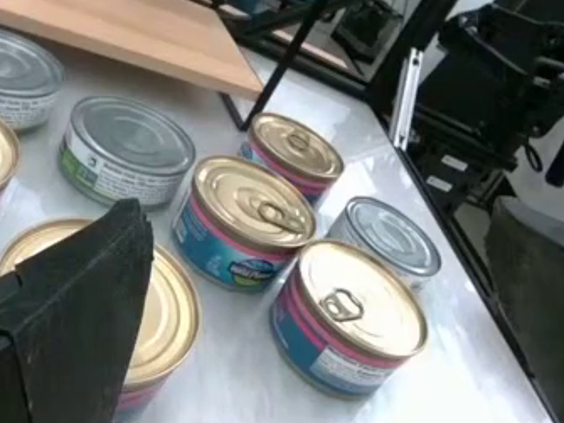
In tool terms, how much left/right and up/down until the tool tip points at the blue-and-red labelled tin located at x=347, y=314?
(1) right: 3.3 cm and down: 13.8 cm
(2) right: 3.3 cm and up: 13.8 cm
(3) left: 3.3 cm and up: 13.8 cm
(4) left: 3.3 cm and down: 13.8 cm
(1)
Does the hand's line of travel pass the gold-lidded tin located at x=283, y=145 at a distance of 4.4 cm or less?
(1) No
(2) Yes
(1)
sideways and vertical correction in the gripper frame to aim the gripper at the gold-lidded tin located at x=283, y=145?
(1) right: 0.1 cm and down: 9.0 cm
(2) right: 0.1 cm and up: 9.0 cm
(1)
